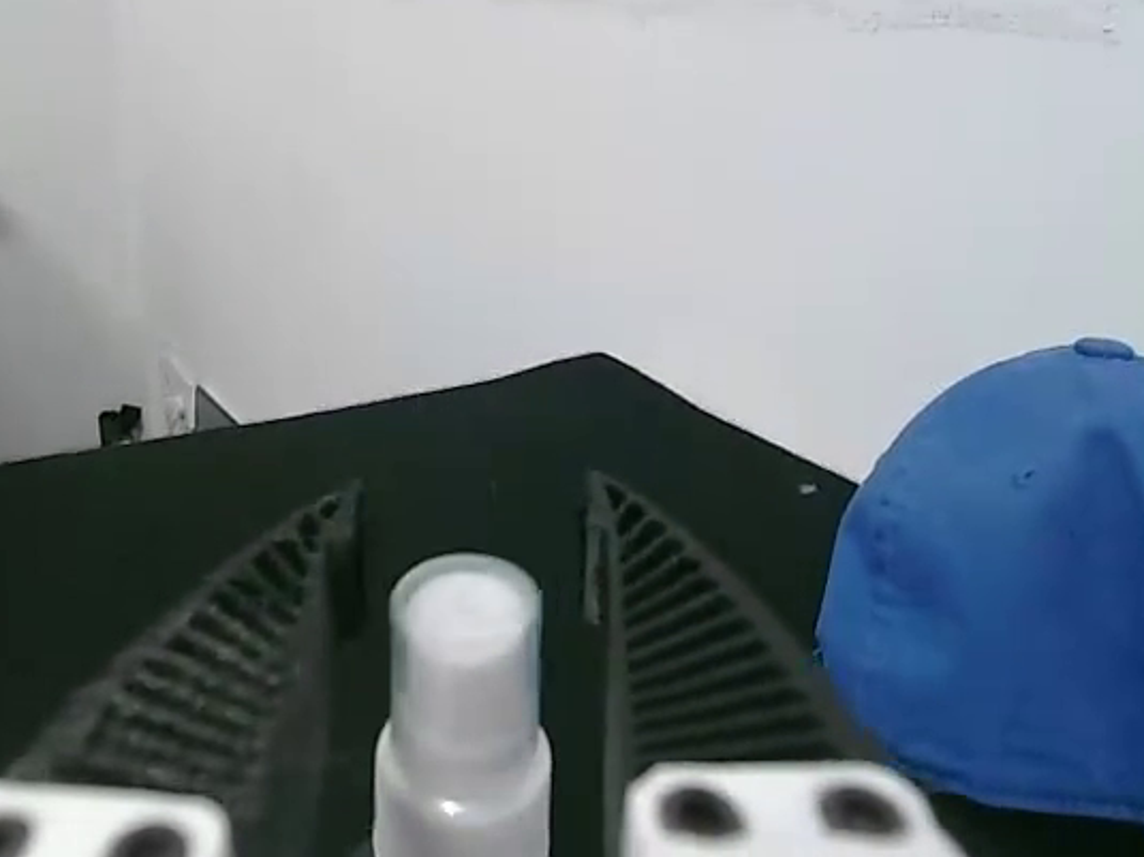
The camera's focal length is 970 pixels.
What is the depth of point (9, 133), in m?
1.53
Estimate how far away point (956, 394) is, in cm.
31.6
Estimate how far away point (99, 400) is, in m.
1.67
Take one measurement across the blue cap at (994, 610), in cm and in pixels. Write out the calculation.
Real size ≈ 13.2 cm
Endpoints: (994, 366), (994, 804)
Apparent size = 804 - 366 = 438 px
